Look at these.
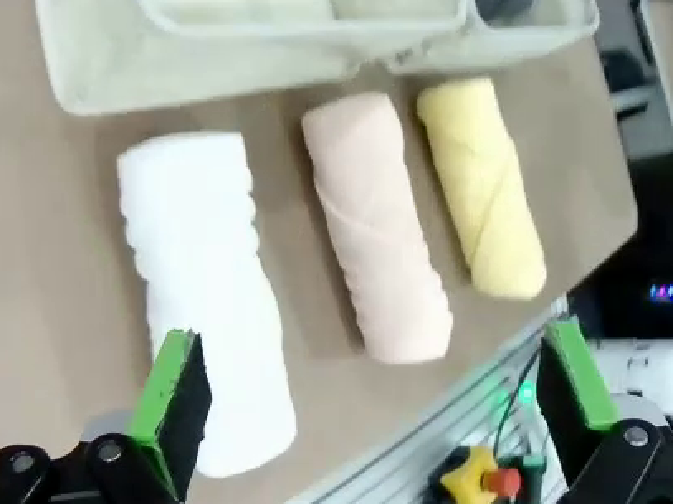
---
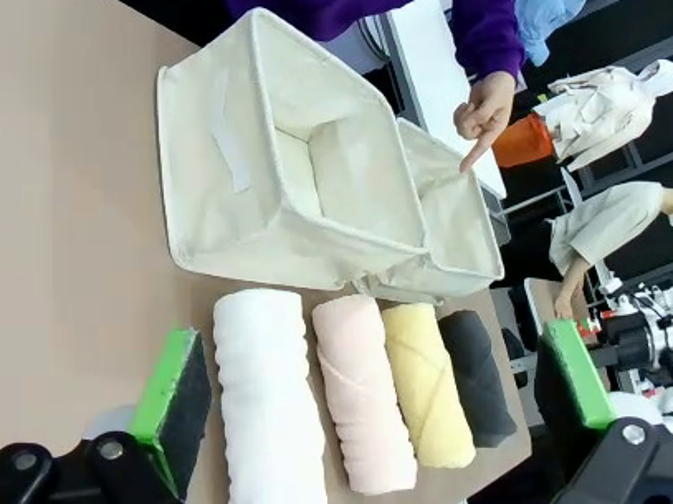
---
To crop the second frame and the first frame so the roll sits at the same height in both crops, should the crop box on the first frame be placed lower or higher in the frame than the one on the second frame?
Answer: higher
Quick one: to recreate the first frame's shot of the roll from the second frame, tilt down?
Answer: yes
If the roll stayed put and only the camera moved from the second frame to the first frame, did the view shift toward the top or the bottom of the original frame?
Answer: the bottom
